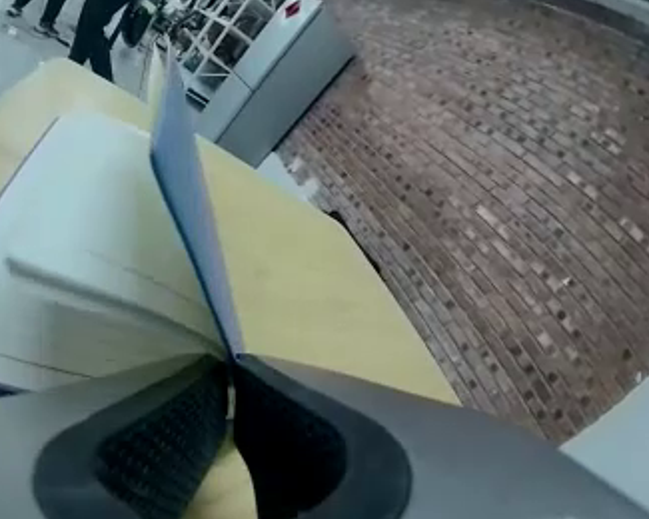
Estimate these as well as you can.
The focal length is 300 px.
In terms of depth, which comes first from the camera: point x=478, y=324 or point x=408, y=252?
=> point x=478, y=324
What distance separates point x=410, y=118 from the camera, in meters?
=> 8.55 m
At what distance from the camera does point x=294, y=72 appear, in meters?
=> 9.56 m
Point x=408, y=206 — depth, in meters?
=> 8.14 m
